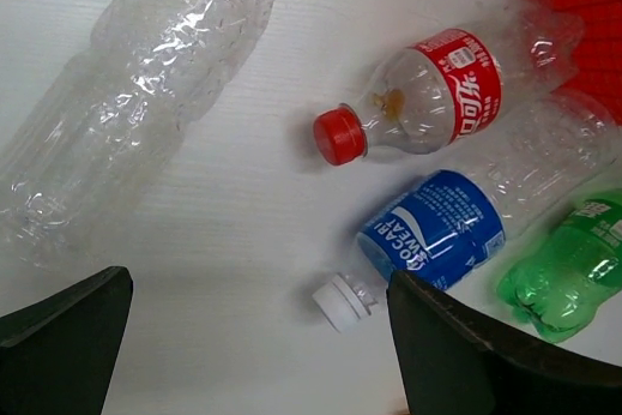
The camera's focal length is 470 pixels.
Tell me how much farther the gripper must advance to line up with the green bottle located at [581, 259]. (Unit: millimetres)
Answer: 109mm
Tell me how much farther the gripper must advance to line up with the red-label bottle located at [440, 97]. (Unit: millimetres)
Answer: 124mm
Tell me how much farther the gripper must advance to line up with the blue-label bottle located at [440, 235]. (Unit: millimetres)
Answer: 85mm
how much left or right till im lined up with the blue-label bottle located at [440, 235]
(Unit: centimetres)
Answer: Right 10.0cm
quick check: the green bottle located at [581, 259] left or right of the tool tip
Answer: Right
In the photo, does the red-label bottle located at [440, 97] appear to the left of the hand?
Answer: No
